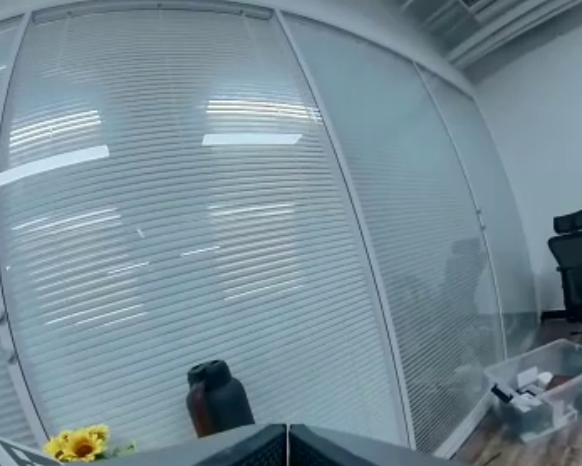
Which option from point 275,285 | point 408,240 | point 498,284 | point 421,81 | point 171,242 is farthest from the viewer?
point 421,81

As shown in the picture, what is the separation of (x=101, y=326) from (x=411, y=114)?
172.7 centimetres

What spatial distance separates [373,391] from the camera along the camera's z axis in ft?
2.479

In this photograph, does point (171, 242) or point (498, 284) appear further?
point (498, 284)

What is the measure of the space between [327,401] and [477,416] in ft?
3.638

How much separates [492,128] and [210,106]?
9.092ft

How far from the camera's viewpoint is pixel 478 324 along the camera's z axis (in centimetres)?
116.4

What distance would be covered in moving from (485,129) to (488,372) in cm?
223.6

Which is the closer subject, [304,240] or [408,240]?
[304,240]

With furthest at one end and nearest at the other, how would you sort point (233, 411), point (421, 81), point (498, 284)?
point (421, 81) > point (498, 284) > point (233, 411)

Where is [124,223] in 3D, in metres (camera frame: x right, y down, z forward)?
(-0.424, -0.042, 0.600)

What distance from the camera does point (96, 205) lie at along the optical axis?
1.916ft

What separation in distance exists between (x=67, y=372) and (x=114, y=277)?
261 mm

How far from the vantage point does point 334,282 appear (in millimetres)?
816

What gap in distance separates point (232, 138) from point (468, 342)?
1.424m

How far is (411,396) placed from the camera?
0.807 meters

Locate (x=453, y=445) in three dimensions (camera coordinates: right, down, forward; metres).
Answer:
(0.848, 1.012, 0.848)

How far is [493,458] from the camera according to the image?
678 mm

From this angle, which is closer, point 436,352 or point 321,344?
point 321,344

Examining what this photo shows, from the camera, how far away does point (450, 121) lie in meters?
1.696

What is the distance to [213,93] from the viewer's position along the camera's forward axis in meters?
0.854

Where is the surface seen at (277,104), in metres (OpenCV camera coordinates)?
(-0.049, -0.484, 0.953)

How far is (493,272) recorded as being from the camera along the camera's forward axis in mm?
1395
